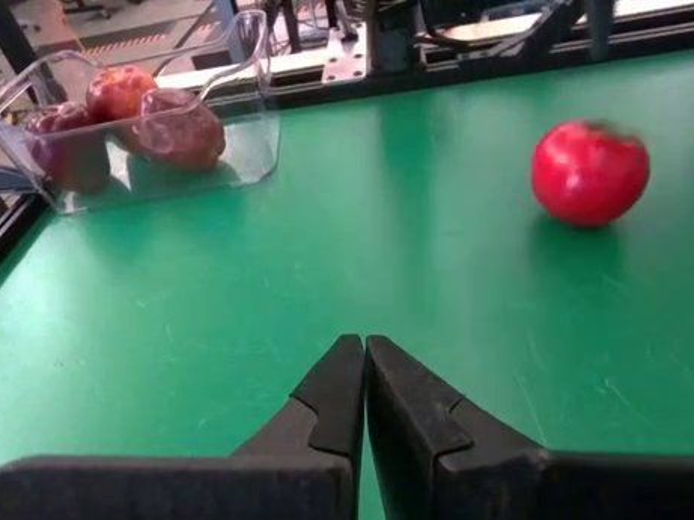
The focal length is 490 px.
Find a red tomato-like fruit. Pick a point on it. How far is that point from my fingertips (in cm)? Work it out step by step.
Where the fingertips would meet: at (367, 361), depth ≈ 11.0 cm
Red tomato-like fruit: at (592, 160), depth ≈ 28.7 cm
Ahead = object depth - fingertip depth = 28.7 - 11.0 = 17.7 cm
Right of the fingertips ≈ 15.0 cm
Down from the fingertips ≈ -8.7 cm
Distance = sqrt(ahead^2 + right^2 + down^2) = sqrt(17.7^2 + 15.0^2 + (-8.7)^2) = 24.8 cm
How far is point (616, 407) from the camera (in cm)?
23.4
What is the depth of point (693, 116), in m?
0.397
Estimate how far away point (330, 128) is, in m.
0.502
